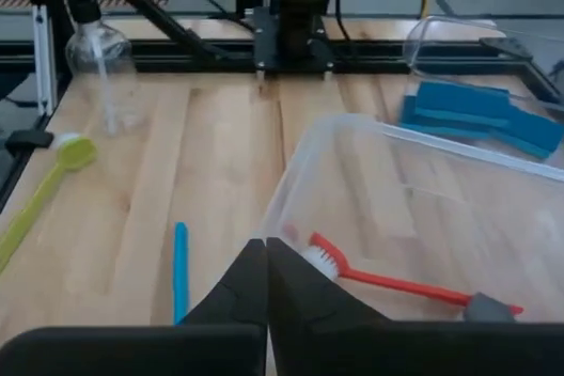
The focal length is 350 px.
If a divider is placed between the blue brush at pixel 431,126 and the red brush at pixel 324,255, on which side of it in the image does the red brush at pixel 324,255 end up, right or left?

left

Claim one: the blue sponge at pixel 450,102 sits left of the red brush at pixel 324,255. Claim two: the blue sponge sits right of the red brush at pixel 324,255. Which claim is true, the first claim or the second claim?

the second claim

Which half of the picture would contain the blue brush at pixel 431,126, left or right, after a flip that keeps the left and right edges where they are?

right

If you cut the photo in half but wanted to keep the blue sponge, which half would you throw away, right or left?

left

